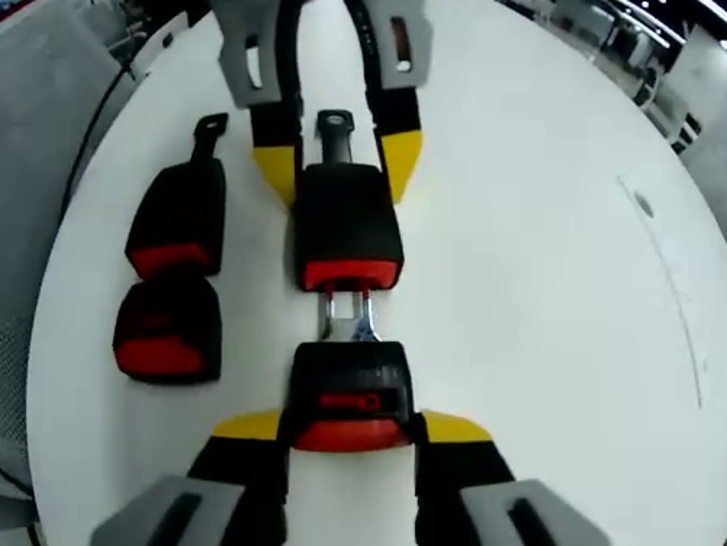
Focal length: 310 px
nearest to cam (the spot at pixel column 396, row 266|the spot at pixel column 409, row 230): The spot at pixel column 396, row 266
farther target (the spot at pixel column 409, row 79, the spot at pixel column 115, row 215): The spot at pixel column 115, row 215
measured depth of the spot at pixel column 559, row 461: 13 cm
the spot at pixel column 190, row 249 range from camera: 13 cm
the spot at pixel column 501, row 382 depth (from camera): 15 cm
